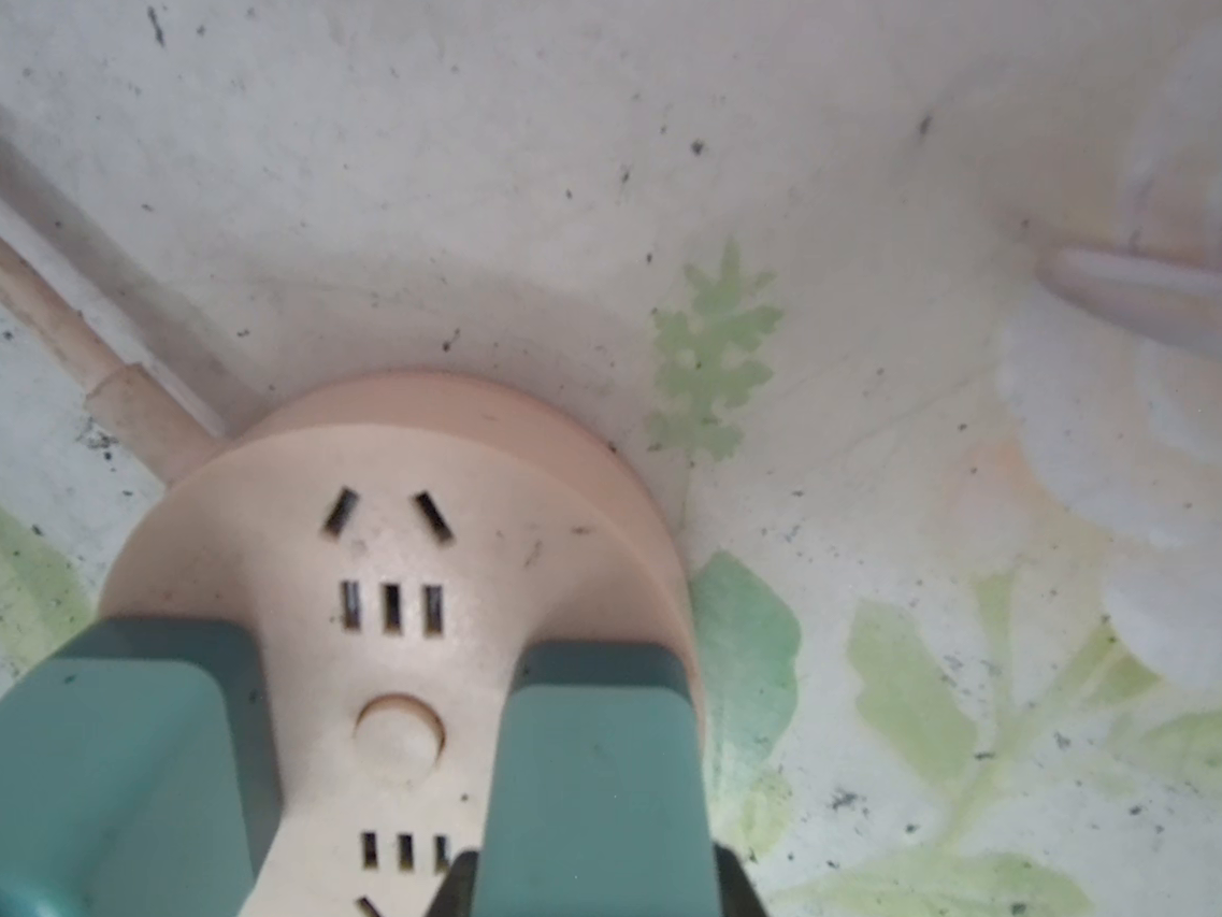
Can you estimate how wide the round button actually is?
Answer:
About 13 mm, judging by the image.
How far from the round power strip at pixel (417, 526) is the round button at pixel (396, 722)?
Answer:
It's about 30 mm.
